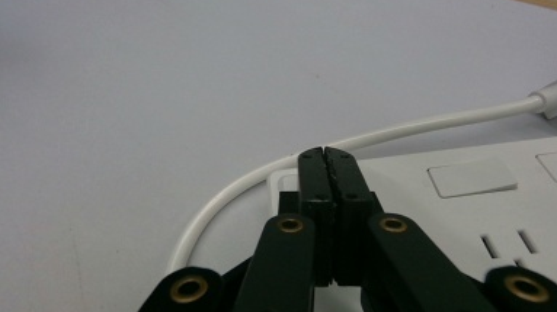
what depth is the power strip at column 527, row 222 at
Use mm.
106

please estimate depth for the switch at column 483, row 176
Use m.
0.118

